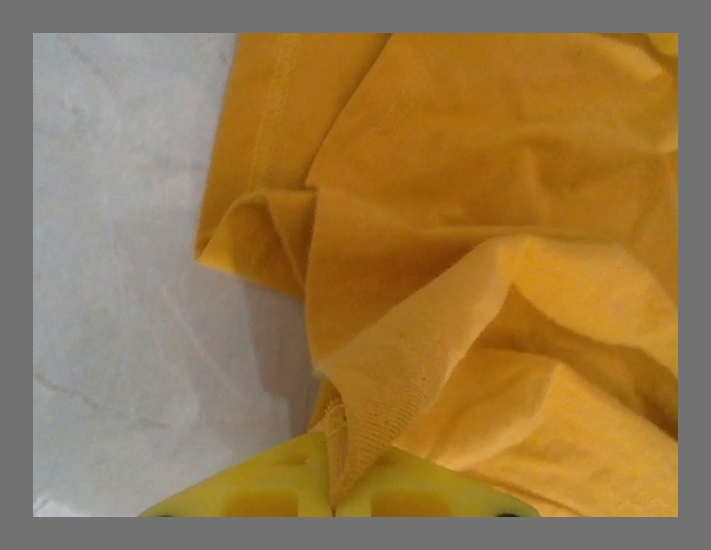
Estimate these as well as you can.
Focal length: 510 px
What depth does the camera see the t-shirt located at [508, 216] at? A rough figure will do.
Approximately 21 centimeters

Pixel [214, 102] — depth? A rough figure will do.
Approximately 17 centimeters

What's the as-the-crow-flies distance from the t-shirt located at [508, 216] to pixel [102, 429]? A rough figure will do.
Approximately 17 centimeters

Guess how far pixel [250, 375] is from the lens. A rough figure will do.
Approximately 18 centimeters

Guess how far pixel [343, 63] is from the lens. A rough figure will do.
Approximately 19 centimeters

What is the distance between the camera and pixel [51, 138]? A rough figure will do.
Approximately 15 centimeters

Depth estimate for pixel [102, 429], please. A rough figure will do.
Approximately 17 centimeters

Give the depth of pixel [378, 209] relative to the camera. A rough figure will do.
Approximately 18 centimeters

